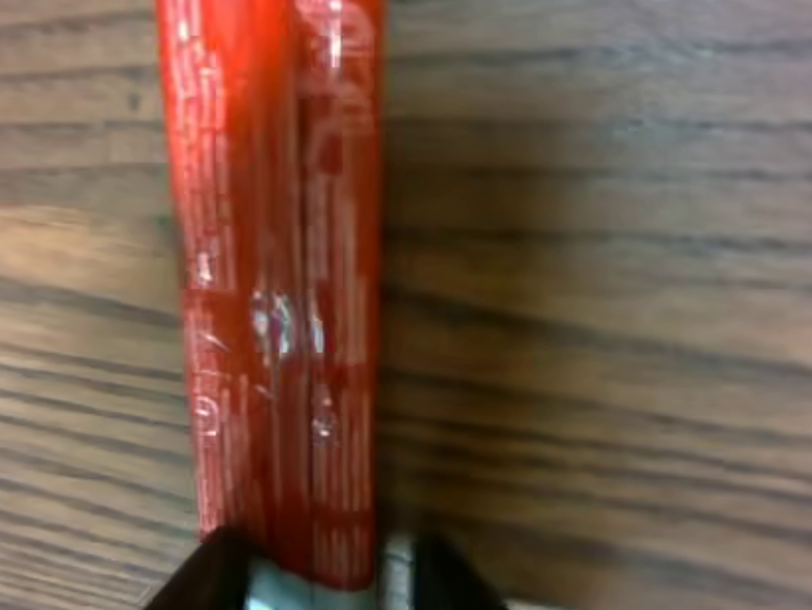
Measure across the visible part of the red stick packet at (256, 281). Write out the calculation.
True size ≈ 2.5 cm
Opposite edges: (185, 281), (377, 281)
Size in the image = 377 - 185 = 192 px
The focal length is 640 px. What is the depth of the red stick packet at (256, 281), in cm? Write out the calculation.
Depth = focal length * true size / size in the image = 640 * 2.5 / 192 = 8.3 cm
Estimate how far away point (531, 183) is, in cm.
8.3
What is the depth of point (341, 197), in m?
0.079
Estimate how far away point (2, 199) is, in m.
0.099
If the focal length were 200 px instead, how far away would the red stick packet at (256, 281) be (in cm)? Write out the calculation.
Depth = focal length * true size / size in the image = 200 * 2.5 / 192 = 2.6 cm
